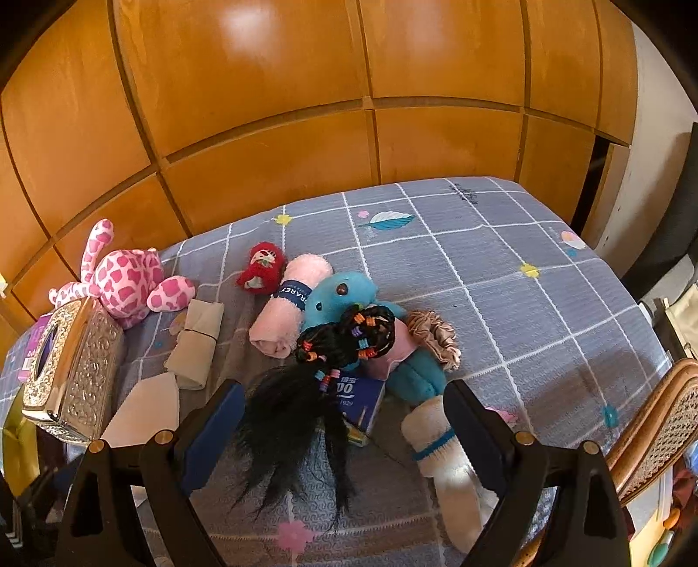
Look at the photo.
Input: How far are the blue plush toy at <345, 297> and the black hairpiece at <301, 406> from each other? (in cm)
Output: ~8.8cm.
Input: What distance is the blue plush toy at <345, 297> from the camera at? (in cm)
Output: ~20.6cm.
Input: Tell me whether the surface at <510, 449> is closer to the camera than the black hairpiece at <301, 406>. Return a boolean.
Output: True
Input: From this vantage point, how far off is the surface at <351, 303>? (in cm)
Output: ~20.7cm.
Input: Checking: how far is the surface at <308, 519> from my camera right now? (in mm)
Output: ~148mm.
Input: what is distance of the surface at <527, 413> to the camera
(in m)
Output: ~0.176m.
